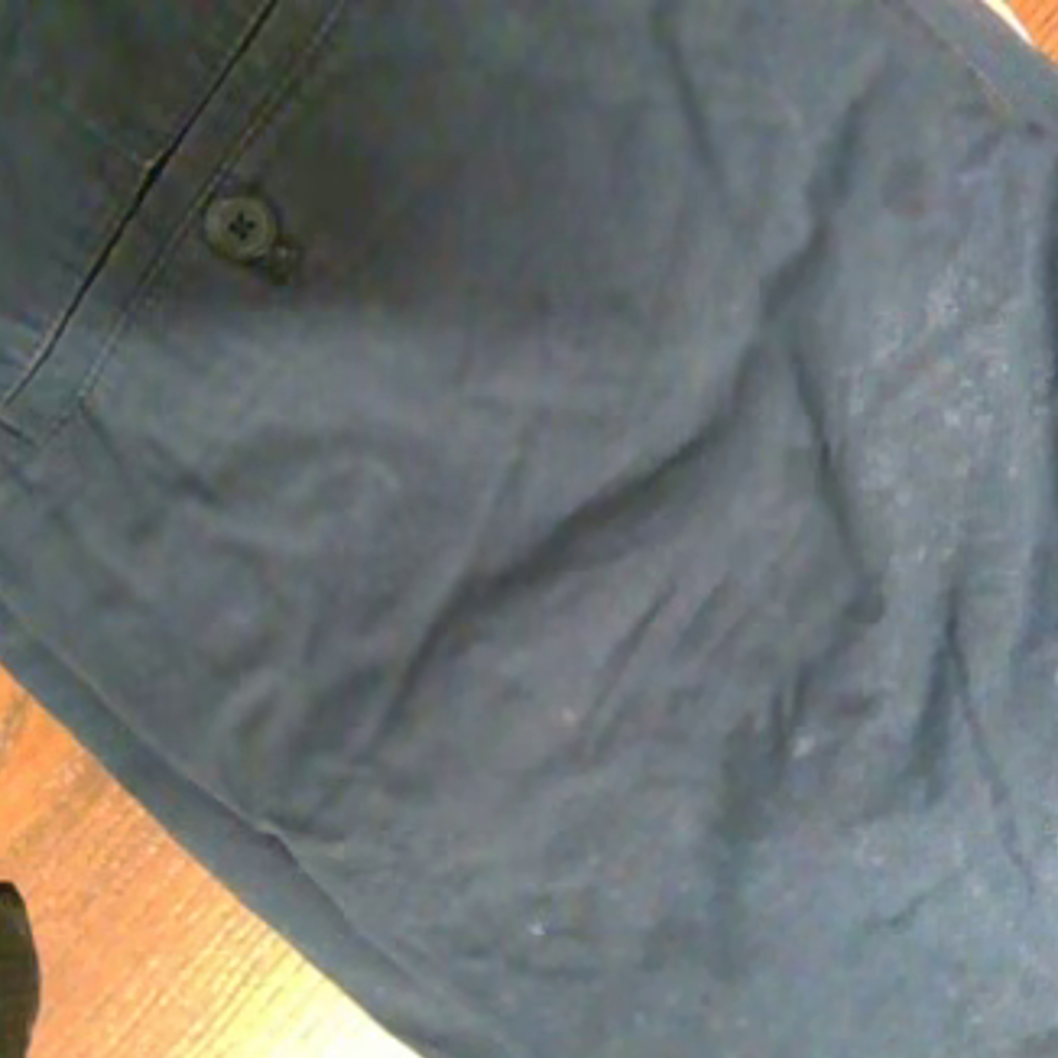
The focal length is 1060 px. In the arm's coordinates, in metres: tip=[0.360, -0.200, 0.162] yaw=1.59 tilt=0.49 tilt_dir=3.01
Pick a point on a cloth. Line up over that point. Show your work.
Cloth: at (722, 514)
Spot straight below the gripper: (492, 764)
Offset right in the picture ≈ 0.052 m
Offset up in the picture ≈ 0.059 m
Picture right, in the arm's axes = (cos(yaw), sin(yaw)) = (cos(1.59), sin(1.59)) = (-0.019, 1.000)
Picture up, in the arm's axes = (-sin(yaw), cos(yaw)) = (-1.000, -0.019)
Move = offset right × picture right + offset up × picture up = 0.052 × (-0.019, 1.000) + 0.059 × (-1.000, -0.019) = (-0.060, 0.051) m
Target = tip + move = (0.360, -0.200) + (-0.060, 0.051) = (0.300, -0.149) m
Distance to move = √((-0.060)² + 0.051²) = 0.079 m
Lined up already (within 0.02 m)? 0.079 ≥ 0.02, so no
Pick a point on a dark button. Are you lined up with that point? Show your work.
Dark button: at (238, 212)
Spot straight below the gripper: (492, 764)
Offset right in the picture ≈ -0.059 m
Offset up in the picture ≈ 0.123 m
Picture right, in the arm's axes = (cos(yaw), sin(yaw)) = (cos(1.59), sin(1.59)) = (-0.019, 1.000)
Picture up, in the arm's axes = (-sin(yaw), cos(yaw)) = (-1.000, -0.019)
Move = offset right × picture right + offset up × picture up = -0.059 × (-0.019, 1.000) + 0.123 × (-1.000, -0.019) = (-0.122, -0.061) m
Target = tip + move = (0.360, -0.200) + (-0.122, -0.061) = (0.238, -0.261) m
Distance to move = √((-0.122)² + (-0.061)²) = 0.136 m
Lined up (within 0.02 m)? 0.136 ≥ 0.02, so no
